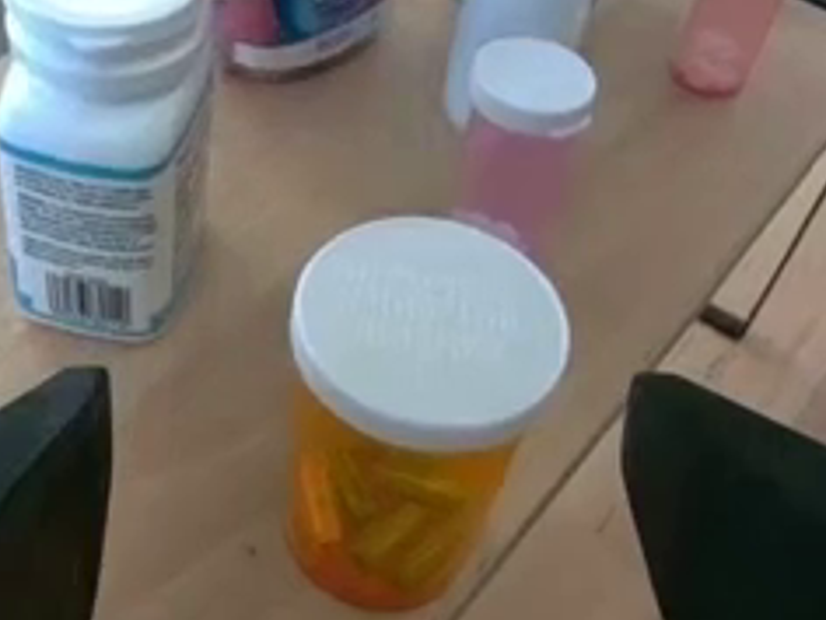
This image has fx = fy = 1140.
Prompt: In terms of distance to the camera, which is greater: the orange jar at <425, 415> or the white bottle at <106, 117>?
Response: The white bottle

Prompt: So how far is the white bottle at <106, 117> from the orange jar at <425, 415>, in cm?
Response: 8.9 cm

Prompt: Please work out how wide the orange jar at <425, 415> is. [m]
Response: 0.041 m

